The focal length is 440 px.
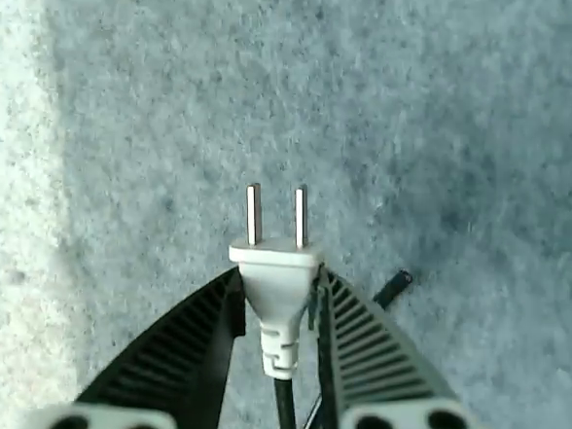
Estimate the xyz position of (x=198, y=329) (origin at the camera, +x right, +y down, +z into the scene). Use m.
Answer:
(-0.020, 0.027, 0.101)

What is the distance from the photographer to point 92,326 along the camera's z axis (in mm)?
180

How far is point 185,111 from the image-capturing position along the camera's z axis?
0.504 ft

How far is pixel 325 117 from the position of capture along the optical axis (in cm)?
14.8

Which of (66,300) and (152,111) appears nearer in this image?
(152,111)

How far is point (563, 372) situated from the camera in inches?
6.24

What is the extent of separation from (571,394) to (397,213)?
9.3 centimetres

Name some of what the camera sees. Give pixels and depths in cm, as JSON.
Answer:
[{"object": "white two-prong plug", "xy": [273, 270], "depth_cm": 12.0}]

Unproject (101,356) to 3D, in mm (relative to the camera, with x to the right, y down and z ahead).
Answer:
(-78, 60, 184)

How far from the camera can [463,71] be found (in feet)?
0.46

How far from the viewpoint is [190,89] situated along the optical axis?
15.2 cm

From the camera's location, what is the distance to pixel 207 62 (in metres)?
0.15

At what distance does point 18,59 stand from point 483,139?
6.42 inches

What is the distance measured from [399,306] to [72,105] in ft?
0.46

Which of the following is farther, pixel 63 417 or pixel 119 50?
pixel 119 50

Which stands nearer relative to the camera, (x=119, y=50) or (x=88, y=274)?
(x=119, y=50)

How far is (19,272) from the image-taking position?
179mm

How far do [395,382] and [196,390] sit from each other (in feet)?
0.13
